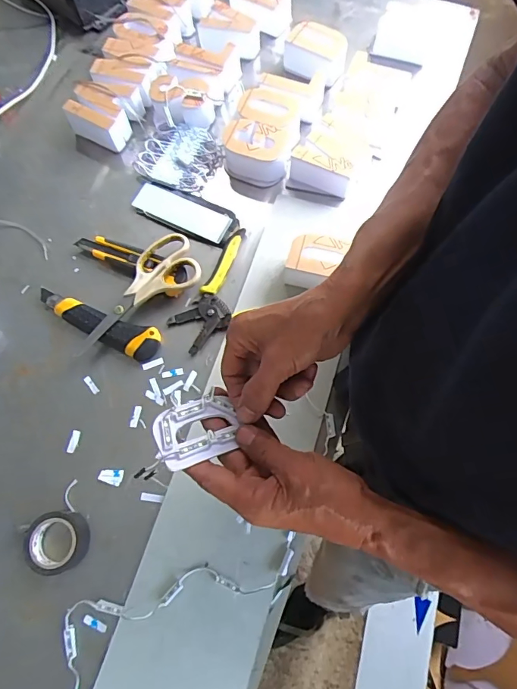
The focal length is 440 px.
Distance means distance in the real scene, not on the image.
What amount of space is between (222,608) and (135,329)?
31.5 centimetres

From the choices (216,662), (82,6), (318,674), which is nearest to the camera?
(216,662)

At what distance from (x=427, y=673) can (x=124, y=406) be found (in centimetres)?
101.0

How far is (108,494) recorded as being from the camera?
48.2cm

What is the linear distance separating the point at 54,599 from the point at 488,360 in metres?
0.47

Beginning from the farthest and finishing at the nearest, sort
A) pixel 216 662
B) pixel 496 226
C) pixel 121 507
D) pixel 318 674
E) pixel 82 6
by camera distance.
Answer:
pixel 318 674 → pixel 82 6 → pixel 121 507 → pixel 216 662 → pixel 496 226

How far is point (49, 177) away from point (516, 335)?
637mm

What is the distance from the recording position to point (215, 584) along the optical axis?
0.44m

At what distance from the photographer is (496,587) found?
0.29m

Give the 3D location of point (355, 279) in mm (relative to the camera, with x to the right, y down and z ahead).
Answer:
(73, -50, 333)

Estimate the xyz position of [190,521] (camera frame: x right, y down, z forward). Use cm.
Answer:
(-7.3, 18.9, 47.0)

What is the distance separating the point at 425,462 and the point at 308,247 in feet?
0.97

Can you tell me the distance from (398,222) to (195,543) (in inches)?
14.61

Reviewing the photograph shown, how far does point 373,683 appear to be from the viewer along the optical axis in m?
1.03

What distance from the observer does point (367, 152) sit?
1.998 ft

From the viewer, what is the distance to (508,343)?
24.1 cm

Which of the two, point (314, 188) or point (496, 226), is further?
point (314, 188)

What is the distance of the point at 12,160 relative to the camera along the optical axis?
0.65 metres

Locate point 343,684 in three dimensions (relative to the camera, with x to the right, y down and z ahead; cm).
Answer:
(20.5, 81.6, 105.3)

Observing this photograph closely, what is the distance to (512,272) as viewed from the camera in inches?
9.25

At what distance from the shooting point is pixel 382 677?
1.03m

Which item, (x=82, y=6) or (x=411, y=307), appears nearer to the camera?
(x=411, y=307)

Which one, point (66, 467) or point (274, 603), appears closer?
point (274, 603)
